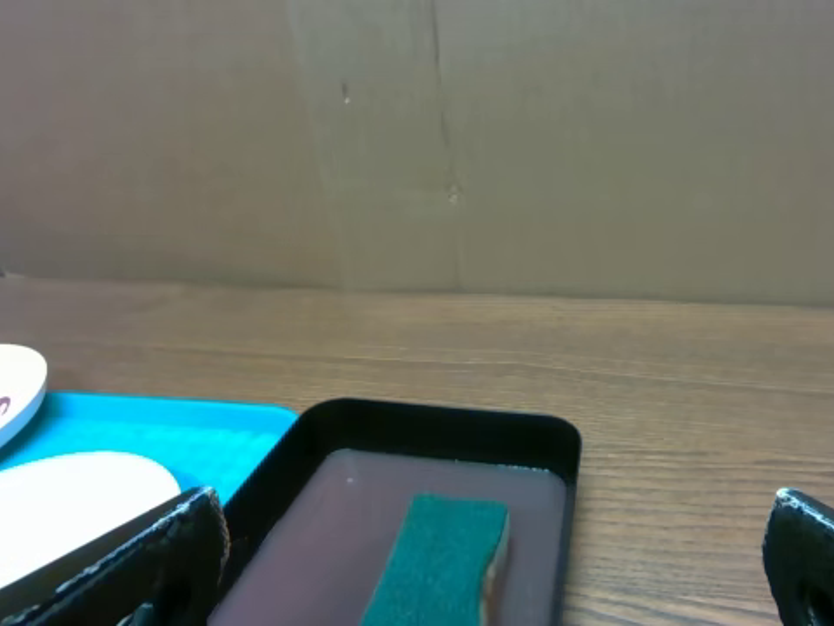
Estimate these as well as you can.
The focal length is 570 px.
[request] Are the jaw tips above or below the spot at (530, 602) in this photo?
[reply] above
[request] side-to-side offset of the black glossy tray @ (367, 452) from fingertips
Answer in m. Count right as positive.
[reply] -0.088
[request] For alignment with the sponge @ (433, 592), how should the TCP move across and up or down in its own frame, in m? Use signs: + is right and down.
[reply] (-0.027, 0.152)
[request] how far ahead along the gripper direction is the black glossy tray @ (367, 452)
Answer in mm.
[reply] 244
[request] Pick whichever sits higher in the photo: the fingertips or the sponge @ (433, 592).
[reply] the fingertips
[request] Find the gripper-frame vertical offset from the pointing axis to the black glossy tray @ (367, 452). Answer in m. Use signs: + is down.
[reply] 0.182
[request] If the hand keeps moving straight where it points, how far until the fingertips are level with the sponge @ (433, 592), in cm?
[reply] 10.8
